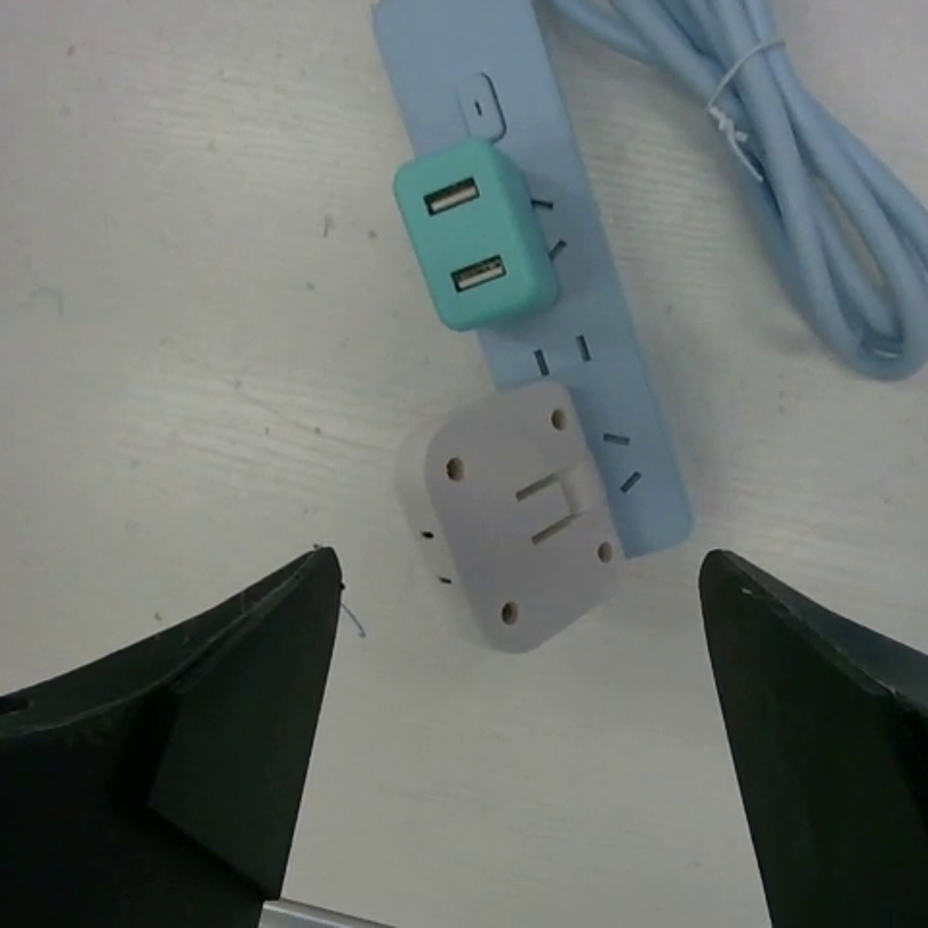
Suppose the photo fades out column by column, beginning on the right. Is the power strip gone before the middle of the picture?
yes

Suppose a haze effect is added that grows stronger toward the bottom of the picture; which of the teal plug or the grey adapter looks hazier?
the grey adapter

